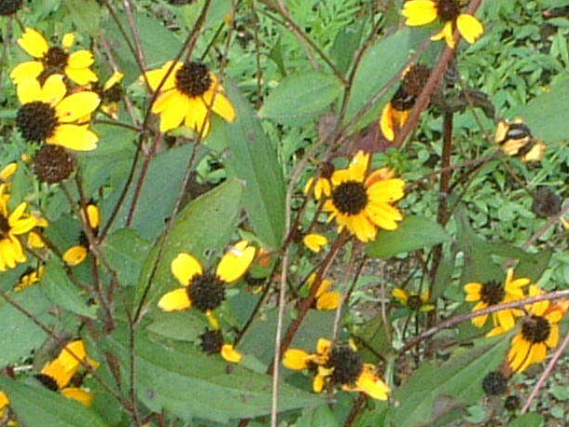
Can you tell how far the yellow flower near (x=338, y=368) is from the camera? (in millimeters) ~636 millimeters
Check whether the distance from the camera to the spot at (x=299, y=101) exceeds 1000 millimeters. nope
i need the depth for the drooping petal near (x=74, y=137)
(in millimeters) ~591 millimeters
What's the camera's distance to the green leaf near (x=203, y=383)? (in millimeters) ~618 millimeters
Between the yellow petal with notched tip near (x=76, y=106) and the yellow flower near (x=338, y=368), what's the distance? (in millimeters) ~142 millimeters
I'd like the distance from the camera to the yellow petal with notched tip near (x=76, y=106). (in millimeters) ~601 millimeters
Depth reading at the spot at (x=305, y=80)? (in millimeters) ~615 millimeters
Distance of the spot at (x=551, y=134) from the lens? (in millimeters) ~656 millimeters
